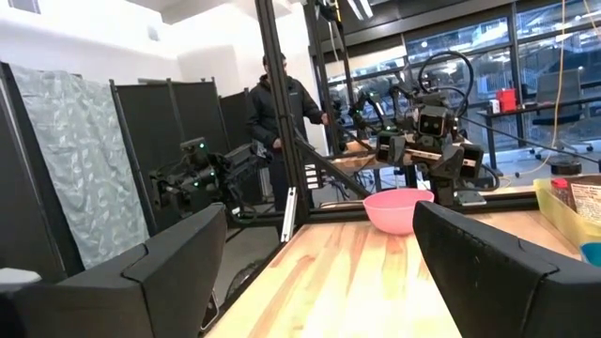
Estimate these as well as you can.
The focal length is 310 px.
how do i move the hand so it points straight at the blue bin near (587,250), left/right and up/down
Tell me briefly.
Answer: 13.3 inches right and 6.6 inches down.
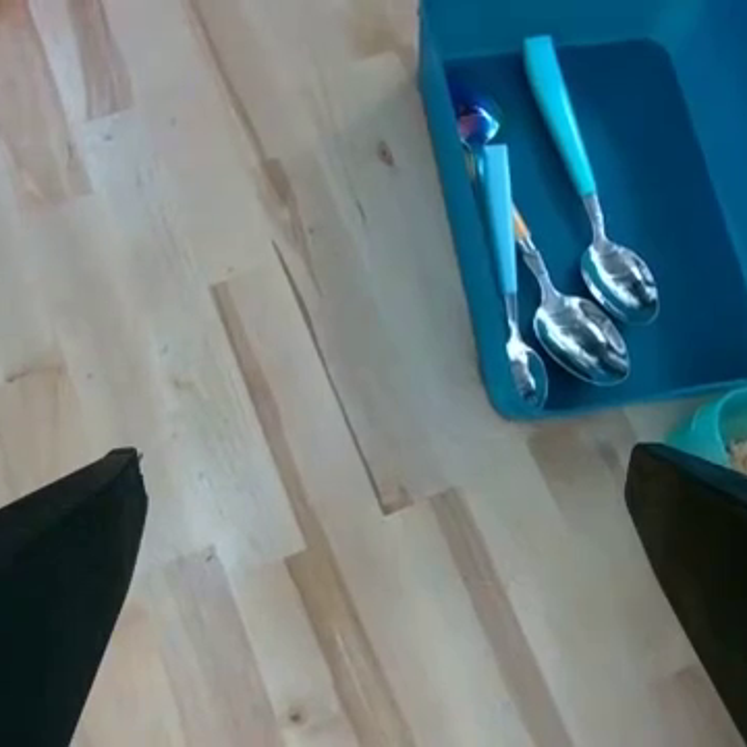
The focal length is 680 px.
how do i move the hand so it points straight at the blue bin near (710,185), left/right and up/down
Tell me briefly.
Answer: 8.4 inches right and 0.6 inches up.
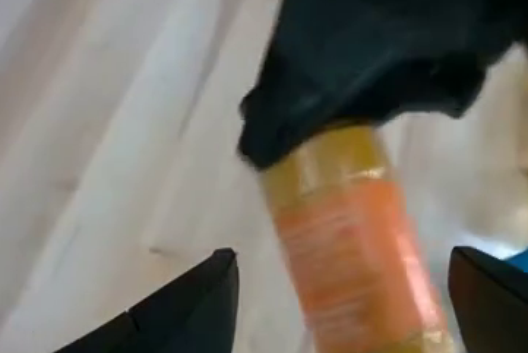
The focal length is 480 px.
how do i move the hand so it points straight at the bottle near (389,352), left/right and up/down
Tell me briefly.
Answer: 0.5 inches right and 1.7 inches down.
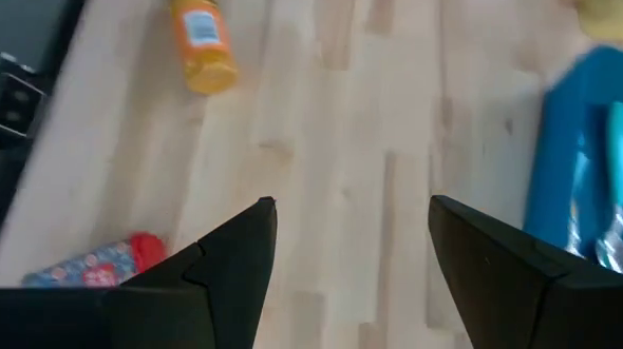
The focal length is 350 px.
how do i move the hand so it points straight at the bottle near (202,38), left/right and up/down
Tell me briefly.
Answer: 4.8 inches left and 1.9 inches up.
